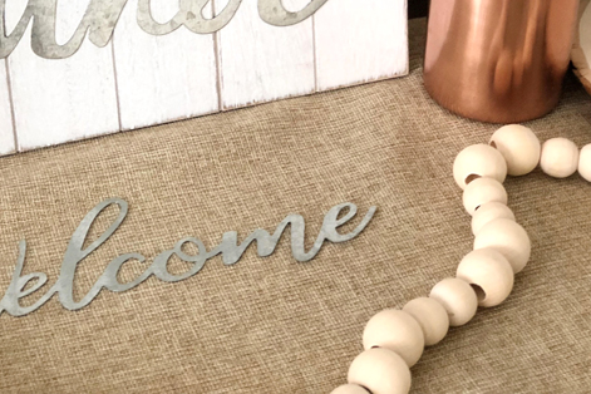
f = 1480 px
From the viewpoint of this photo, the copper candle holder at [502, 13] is 75 centimetres away.
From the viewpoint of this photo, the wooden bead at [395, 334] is 64 centimetres away.
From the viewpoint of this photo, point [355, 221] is 72 centimetres away.
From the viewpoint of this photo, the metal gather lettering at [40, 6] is 75 centimetres away.
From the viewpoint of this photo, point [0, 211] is 73 centimetres away.
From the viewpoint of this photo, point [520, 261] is 68 centimetres away.
